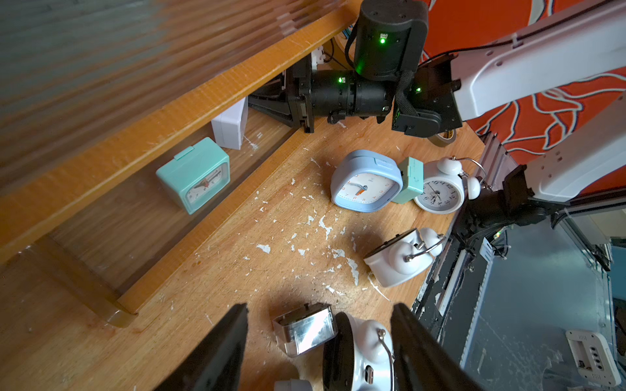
Toward which side edge of the image should the twin-bell clocks @ (356, 355) be moved to line up with the gripper?
[a] left
[b] right
Answer: [a] left
Sideways direction to move the gripper away from the dark cube @ (303, 330)?
[a] left
[b] right
Answer: [b] right
